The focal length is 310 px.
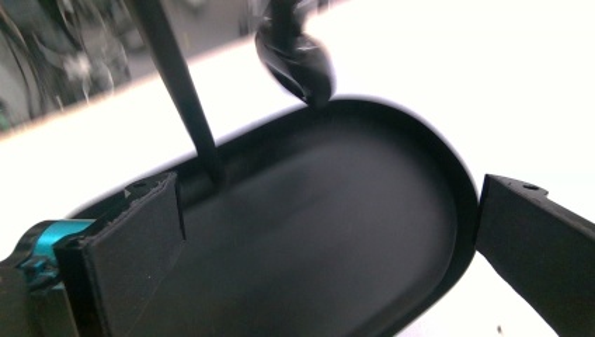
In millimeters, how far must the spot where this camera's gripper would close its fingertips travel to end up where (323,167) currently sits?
122

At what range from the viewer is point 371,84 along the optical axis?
0.28 metres

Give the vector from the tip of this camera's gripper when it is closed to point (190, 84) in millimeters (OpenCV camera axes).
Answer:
(-58, -45, 23)

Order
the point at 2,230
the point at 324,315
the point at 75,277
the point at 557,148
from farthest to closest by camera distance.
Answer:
the point at 557,148
the point at 2,230
the point at 324,315
the point at 75,277

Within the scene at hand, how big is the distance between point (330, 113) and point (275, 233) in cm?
10.3

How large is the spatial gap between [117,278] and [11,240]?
226 mm

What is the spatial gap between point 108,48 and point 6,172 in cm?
118.0

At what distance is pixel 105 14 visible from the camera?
1.24 meters

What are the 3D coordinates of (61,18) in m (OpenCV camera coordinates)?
(-0.853, -0.539, 1.089)

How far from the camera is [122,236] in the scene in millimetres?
63

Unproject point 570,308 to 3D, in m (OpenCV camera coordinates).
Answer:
(0.058, 0.030, 0.065)

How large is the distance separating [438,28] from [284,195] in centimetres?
24.7

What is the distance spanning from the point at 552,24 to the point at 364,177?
286mm

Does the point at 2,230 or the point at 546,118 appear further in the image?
the point at 546,118

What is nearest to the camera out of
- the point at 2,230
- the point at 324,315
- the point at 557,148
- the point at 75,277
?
the point at 75,277

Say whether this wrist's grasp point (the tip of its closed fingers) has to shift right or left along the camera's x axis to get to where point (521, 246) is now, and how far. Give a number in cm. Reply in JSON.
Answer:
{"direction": "right", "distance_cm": 4.7}

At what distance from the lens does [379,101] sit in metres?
0.23

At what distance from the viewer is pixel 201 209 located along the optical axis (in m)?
0.22

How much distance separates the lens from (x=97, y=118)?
0.27 meters

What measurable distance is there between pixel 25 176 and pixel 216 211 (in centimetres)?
16.6

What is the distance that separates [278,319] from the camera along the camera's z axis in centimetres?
18.5

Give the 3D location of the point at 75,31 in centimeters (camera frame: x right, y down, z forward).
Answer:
(-84.5, -52.0, 114.6)

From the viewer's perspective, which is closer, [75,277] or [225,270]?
[75,277]

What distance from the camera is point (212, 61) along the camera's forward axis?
1.016 feet

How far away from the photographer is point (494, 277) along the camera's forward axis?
200 millimetres

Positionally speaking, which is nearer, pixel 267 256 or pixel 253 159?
pixel 267 256

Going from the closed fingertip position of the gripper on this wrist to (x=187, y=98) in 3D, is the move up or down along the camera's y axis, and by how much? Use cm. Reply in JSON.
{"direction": "up", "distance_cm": 4.0}
